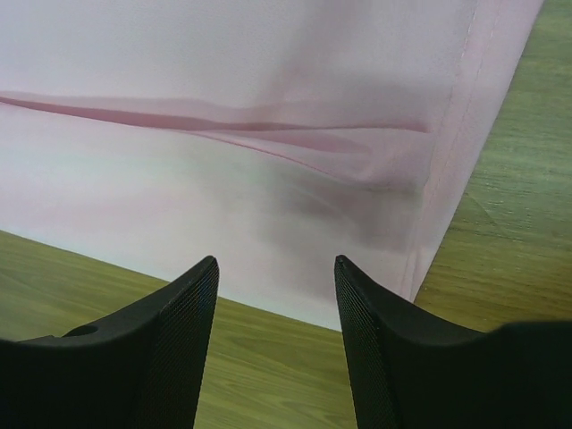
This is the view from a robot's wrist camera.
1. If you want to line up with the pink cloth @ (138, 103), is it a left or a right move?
left
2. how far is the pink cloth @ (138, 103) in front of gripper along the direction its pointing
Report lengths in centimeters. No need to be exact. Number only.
6
